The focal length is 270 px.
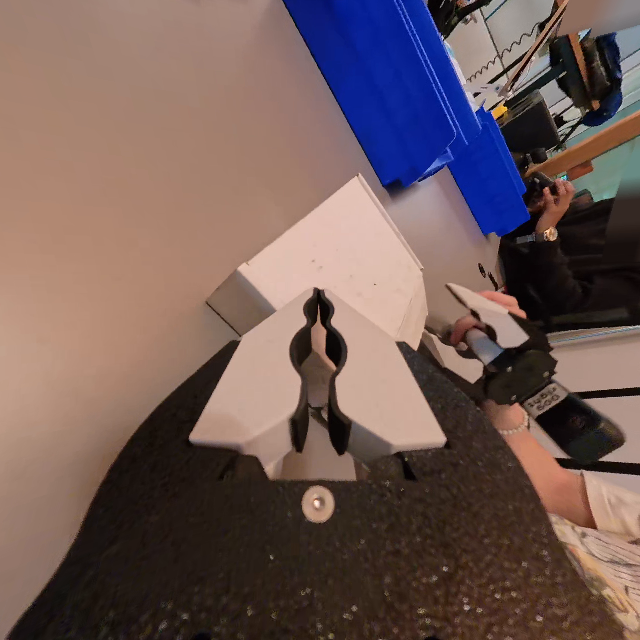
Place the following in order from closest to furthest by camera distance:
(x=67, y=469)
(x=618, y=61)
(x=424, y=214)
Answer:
1. (x=67, y=469)
2. (x=424, y=214)
3. (x=618, y=61)

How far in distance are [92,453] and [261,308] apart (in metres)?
0.096

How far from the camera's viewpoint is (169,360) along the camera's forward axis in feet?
0.475

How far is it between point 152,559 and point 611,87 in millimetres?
3105

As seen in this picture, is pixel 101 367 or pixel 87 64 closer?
pixel 101 367

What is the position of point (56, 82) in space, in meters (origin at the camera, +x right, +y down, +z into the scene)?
(-0.142, -0.128, 0.145)

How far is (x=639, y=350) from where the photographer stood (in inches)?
107.62

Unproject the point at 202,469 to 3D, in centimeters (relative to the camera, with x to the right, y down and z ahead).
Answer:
(-2.6, 3.3, 5.9)

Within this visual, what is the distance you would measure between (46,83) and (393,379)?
0.745 ft

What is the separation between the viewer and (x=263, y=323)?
0.345ft

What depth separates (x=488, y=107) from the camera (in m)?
1.087

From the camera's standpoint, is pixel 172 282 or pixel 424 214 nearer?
pixel 172 282

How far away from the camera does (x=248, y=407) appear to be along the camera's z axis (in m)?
0.073

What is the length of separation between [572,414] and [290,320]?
0.285 m

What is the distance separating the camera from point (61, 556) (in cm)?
10.3

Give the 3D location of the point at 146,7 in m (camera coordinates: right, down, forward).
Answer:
(-0.126, -0.227, 0.195)

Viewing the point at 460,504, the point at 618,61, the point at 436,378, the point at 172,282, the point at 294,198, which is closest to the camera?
the point at 460,504

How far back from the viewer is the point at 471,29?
4746 mm

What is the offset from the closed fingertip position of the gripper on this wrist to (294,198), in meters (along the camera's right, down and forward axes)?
(-0.023, -0.097, 0.094)

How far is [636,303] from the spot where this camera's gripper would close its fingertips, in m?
1.234

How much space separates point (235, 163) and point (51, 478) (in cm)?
21.7

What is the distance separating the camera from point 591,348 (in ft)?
9.997

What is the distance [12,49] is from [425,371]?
24.8cm

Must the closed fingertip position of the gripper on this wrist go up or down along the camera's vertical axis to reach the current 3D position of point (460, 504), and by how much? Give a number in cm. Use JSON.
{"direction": "down", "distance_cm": 4.9}

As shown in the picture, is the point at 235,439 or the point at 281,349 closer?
the point at 235,439

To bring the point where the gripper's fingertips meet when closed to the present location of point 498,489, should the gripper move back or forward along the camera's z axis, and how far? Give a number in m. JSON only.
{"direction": "back", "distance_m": 0.097}

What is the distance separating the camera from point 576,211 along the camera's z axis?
970 millimetres
